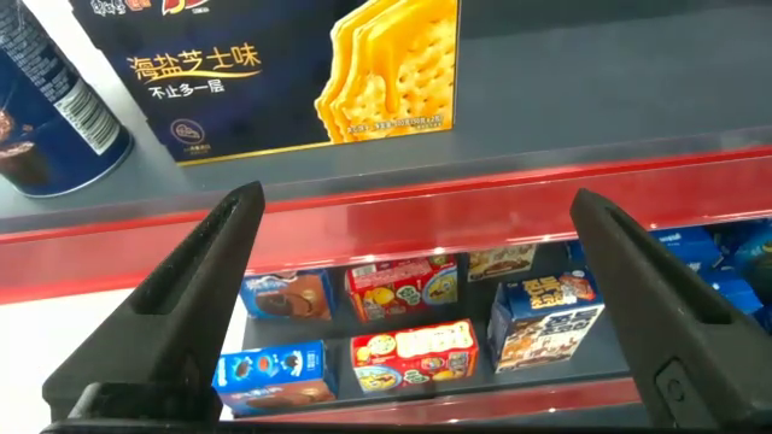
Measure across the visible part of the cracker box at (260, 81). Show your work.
Real span: about 16.0 cm
Endpoints: (123, 81), (454, 81)
Span in the image = 454 - 123 = 331 px
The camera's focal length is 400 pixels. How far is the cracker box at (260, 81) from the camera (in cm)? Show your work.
Depth = focal length * real span / span in the image = 400 * 16.0 / 331 = 19.3 cm
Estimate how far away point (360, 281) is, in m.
0.510
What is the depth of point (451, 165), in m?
0.207
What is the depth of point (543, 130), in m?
0.219
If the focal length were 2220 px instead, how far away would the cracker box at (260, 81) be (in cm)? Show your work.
Depth = focal length * real span / span in the image = 2220 * 16.0 / 331 = 107.3 cm
